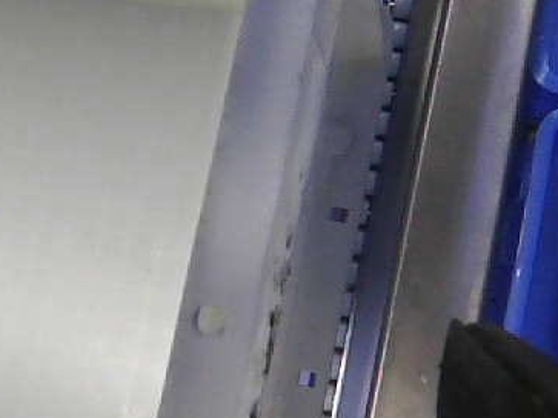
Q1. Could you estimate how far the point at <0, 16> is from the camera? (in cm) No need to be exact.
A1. approx. 40 centimeters

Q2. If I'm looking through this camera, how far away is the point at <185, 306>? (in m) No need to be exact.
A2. approx. 0.15 meters

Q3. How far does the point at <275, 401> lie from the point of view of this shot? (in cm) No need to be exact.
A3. approx. 31 centimeters

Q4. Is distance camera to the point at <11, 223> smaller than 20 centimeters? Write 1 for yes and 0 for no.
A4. 0

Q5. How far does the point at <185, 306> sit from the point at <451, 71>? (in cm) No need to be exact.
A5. approx. 24 centimeters

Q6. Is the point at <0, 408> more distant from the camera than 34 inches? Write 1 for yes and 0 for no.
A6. 0

